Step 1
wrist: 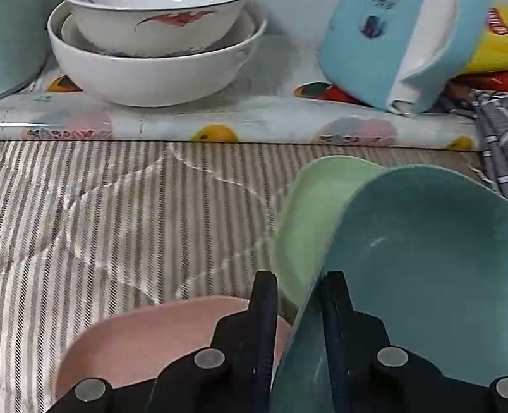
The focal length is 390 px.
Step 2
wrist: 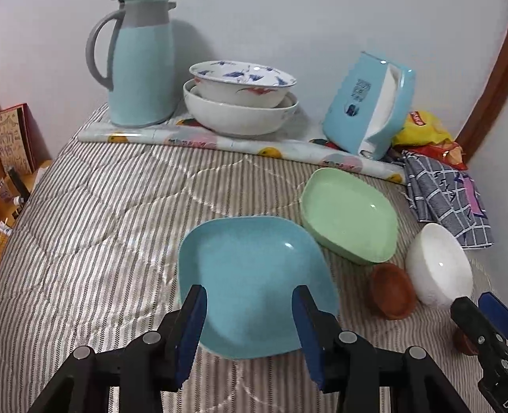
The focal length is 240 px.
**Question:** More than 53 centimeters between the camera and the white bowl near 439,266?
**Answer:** No

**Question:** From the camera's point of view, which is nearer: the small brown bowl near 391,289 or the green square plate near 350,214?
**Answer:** The small brown bowl

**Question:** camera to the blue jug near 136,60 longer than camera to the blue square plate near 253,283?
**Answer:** Yes

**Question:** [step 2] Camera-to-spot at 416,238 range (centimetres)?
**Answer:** Approx. 26 centimeters

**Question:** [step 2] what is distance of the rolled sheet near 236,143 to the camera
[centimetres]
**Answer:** Approx. 36 centimeters

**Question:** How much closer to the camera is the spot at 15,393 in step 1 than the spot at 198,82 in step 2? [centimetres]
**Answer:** 15 centimeters

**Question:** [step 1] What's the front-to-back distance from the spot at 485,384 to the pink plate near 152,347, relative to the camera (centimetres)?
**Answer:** Approx. 8 centimeters

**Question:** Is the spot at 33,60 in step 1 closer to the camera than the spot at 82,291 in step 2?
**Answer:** No

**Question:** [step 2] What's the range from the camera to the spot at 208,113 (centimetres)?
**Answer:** Approx. 33 centimeters

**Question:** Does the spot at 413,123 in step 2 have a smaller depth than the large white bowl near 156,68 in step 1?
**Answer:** No

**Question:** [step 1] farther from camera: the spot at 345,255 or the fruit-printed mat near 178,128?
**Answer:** The fruit-printed mat near 178,128

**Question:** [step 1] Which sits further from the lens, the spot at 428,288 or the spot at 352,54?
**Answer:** The spot at 352,54

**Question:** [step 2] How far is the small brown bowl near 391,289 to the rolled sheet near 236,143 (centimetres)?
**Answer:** Approx. 29 centimeters

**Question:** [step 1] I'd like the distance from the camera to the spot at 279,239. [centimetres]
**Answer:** Approx. 27 centimeters

